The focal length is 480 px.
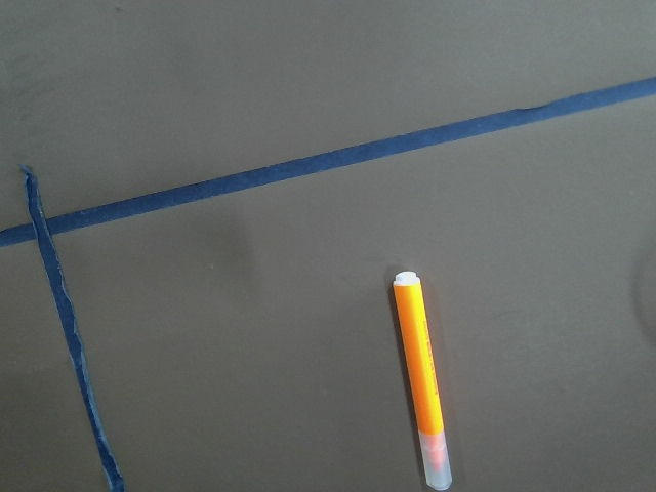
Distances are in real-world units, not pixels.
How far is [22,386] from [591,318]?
1.151ft

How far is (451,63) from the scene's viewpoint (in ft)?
0.913

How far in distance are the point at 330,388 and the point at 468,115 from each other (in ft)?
0.604

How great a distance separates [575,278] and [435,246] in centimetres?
8.9

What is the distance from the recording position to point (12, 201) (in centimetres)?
27.9

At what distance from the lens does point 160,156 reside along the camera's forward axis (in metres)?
0.279

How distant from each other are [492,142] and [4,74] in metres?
0.287

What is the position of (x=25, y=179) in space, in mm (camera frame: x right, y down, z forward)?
(-178, -40, 278)

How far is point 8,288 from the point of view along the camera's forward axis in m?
0.284

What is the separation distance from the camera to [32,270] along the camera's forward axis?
28.3 cm

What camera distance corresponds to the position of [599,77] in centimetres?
28.1

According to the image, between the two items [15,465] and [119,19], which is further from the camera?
[15,465]

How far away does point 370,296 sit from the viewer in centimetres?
28.9

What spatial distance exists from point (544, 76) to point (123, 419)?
12.85 inches

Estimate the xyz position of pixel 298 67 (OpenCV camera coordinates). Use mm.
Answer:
(-17, -105, 277)

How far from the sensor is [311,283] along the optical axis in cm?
28.7

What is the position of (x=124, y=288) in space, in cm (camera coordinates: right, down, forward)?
(-12.2, 2.4, 28.5)

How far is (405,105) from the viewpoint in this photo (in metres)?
0.280

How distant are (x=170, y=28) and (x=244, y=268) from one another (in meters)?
0.144
